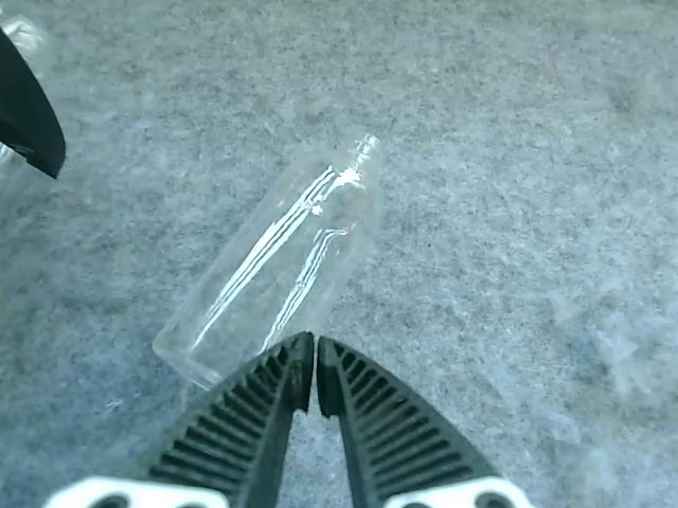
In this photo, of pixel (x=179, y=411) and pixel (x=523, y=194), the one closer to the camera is pixel (x=179, y=411).
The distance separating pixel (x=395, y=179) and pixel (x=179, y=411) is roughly 5in.
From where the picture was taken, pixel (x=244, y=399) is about 4in away.
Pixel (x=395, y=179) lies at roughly 8in from the camera.
